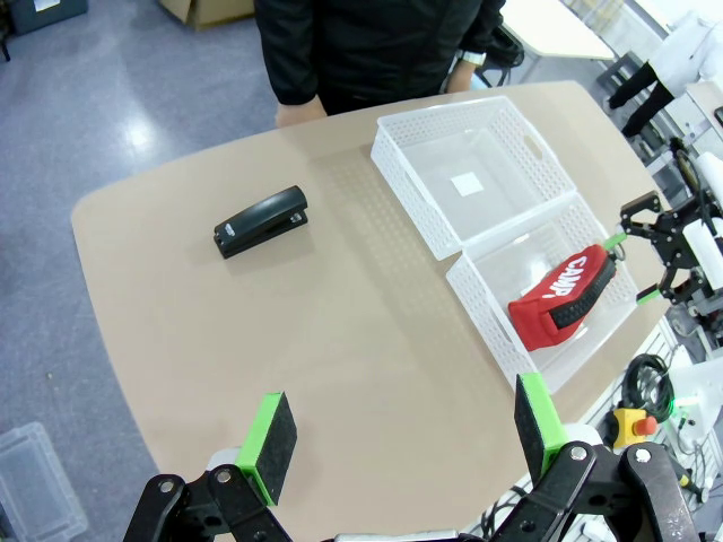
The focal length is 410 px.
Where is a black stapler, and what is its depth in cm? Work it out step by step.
Position in the image: (279, 213)
Opposite edges: (216, 241), (306, 201)
Apparent size = √((306 - 216)² + (241 - 201)²) = 98 px
Real size ≈ 11.6 cm
Distance = focal length × real size / apparent size = 410 × 11.6 / 98 = 48.5 cm
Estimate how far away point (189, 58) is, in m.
1.749
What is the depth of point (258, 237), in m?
0.481
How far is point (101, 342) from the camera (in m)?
1.168
